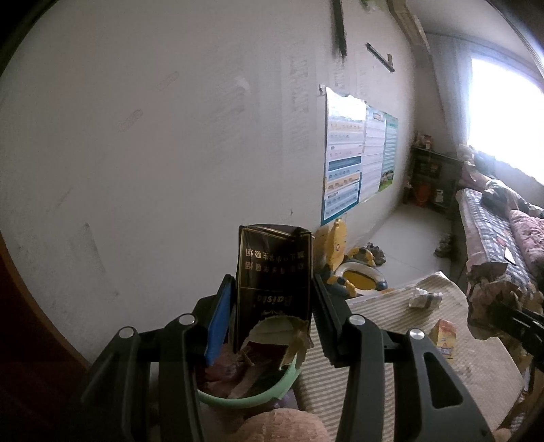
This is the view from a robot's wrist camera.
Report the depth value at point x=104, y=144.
270 millimeters.
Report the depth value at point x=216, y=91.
386 millimeters.
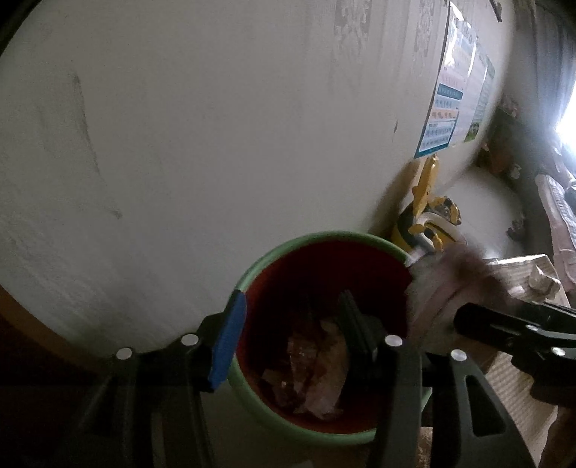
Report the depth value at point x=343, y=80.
309 millimeters.
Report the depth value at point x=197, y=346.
73 millimeters.
